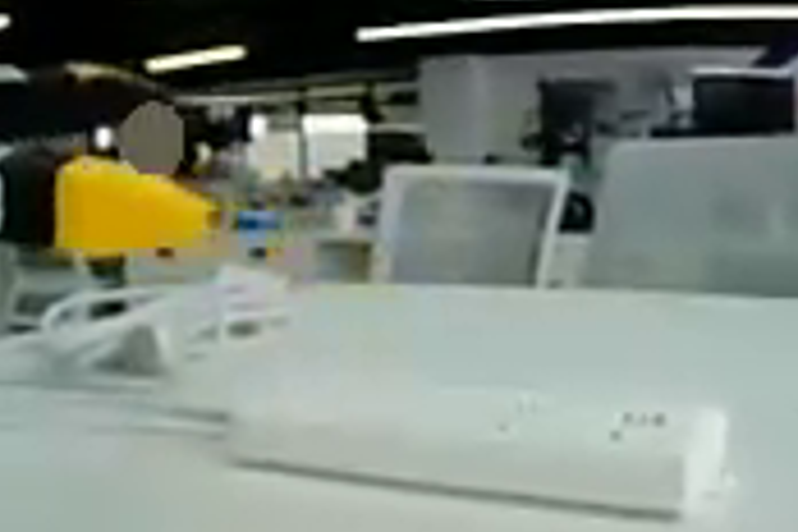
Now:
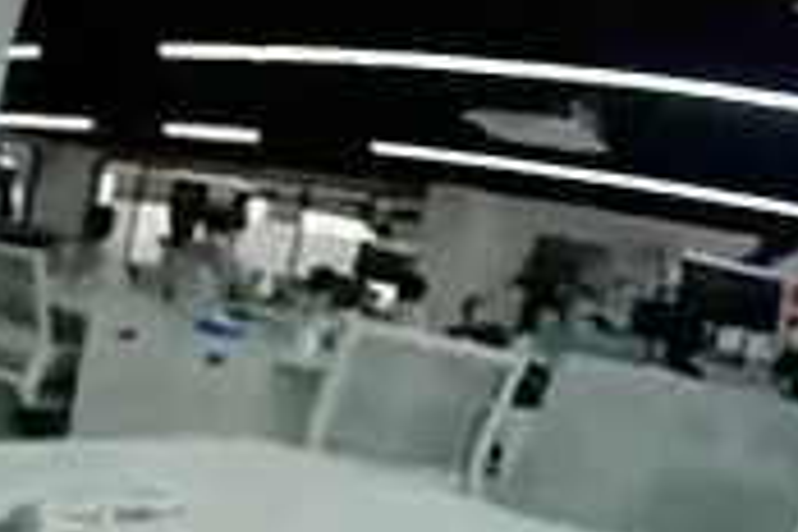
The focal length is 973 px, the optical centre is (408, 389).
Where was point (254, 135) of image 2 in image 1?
[239, 51]
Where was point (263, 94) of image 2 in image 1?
[239, 7]
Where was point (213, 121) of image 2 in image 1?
[195, 47]
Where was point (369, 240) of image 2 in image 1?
[374, 129]
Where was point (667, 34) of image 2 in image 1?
out of view
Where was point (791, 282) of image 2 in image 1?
out of view
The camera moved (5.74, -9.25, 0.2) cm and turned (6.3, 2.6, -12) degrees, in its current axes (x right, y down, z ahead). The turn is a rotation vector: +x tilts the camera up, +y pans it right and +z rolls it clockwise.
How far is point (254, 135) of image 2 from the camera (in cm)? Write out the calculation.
Same point in image 1: (239, 51)
Lens distortion: too large to triangulate
Depth ≈ 478.6 cm
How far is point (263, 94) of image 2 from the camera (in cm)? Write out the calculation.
Same point in image 1: (239, 7)
Lens distortion: too large to triangulate
Depth ≈ 477.0 cm
